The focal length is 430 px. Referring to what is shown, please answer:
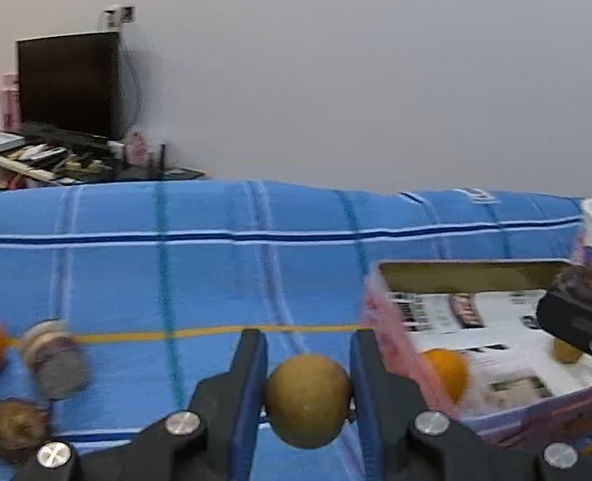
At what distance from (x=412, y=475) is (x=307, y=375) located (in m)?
0.043

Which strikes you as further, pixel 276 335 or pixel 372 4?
pixel 372 4

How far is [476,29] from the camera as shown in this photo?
104.7 centimetres

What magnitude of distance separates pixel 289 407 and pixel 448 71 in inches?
49.01

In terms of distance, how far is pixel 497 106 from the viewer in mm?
1107

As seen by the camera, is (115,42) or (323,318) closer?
(323,318)

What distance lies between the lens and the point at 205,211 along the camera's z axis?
33.4cm

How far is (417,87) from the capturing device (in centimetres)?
118.9

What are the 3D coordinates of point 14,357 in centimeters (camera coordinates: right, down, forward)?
(-18.3, 7.6, 22.7)

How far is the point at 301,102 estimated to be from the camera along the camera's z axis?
1.359 meters

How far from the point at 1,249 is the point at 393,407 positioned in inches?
12.22

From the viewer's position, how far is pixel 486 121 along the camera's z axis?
1.138 m

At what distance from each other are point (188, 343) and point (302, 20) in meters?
1.260

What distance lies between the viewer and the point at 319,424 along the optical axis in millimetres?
102

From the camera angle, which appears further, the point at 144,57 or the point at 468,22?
the point at 144,57

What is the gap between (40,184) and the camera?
1503 mm

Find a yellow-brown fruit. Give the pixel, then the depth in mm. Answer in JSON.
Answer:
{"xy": [307, 400], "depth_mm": 103}

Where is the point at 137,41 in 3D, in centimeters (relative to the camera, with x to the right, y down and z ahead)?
(-65.6, -81.2, 153.6)
